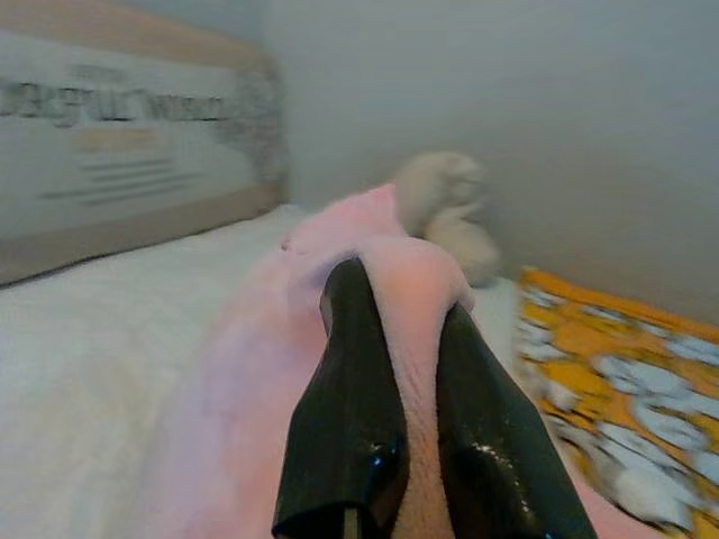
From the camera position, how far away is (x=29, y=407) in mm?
509

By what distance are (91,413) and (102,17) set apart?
0.752m

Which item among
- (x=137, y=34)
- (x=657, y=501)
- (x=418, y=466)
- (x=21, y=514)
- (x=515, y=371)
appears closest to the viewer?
(x=418, y=466)

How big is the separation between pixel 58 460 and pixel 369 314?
0.519 metres

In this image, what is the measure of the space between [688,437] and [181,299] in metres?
0.828

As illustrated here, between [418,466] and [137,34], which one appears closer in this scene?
[418,466]

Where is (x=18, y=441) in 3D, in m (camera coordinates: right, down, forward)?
(-0.345, 0.178, 0.465)

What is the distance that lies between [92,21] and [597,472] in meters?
1.091

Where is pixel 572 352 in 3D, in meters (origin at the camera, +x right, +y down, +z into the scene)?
(0.400, 0.159, 0.848)

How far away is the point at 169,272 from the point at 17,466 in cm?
47.5

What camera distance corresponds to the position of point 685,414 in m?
0.724

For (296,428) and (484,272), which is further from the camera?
(484,272)

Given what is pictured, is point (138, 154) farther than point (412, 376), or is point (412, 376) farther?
point (138, 154)

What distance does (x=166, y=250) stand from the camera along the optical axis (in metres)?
0.963

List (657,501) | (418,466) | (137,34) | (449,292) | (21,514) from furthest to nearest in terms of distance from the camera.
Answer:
(137,34) → (657,501) → (21,514) → (449,292) → (418,466)

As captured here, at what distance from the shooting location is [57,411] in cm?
51.1

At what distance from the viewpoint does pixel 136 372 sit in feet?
1.966

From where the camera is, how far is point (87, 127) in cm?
81.9

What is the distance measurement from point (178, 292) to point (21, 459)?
1.295ft

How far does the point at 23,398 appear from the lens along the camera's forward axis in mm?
519

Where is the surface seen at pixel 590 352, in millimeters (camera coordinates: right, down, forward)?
(441, 162, 861)

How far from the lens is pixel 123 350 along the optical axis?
0.632 meters

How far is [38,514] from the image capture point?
0.402 m
